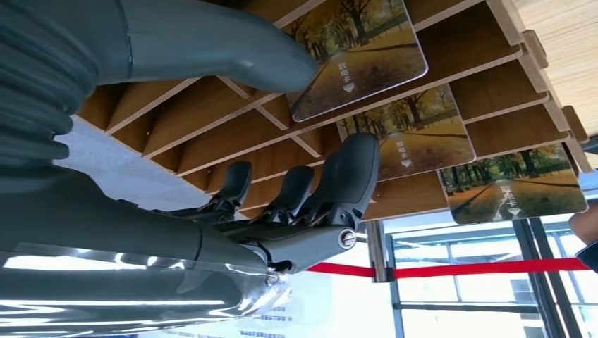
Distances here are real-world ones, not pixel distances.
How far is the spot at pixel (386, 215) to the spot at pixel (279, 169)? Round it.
8cm

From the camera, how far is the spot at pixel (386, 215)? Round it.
20cm

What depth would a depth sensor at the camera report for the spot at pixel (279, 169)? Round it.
21cm

